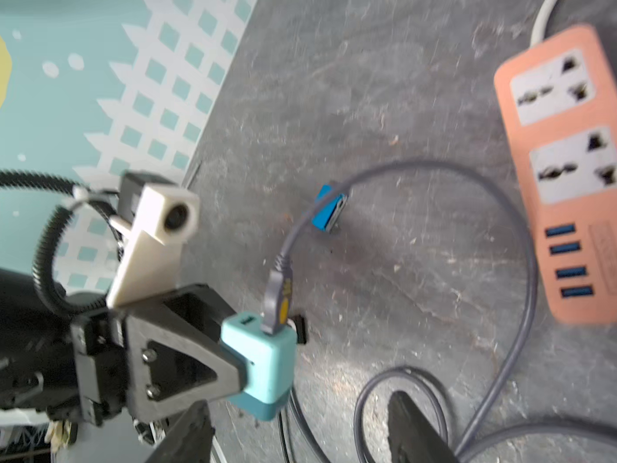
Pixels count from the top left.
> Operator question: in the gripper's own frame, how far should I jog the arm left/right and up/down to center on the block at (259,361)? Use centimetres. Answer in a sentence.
Aligning the claw with the block at (259,361) in the gripper's frame takes 1.9cm to the left and 2.8cm down.
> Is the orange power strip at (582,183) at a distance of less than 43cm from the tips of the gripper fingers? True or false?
true
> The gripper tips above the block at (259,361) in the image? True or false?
False.
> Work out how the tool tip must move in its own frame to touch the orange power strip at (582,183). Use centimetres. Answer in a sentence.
Shift 15.6cm to the right, 4.9cm up and 9.8cm forward.
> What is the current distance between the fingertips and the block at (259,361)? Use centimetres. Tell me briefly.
6.4cm, roughly.
